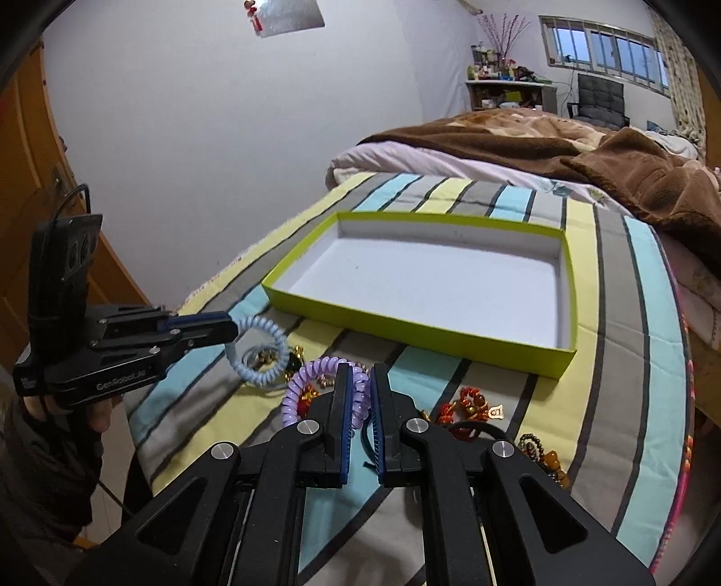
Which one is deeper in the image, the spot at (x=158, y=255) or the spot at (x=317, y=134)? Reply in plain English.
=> the spot at (x=317, y=134)
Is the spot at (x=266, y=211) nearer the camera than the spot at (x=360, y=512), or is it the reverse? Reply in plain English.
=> That would be the spot at (x=360, y=512).
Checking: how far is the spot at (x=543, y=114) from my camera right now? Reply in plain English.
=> The spot at (x=543, y=114) sits about 106 cm away.
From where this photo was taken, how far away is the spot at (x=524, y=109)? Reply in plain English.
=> 114 cm.
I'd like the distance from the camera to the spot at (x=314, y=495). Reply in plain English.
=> The spot at (x=314, y=495) sits about 14 cm away.
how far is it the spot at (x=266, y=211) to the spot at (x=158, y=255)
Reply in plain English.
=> I get 60 cm.
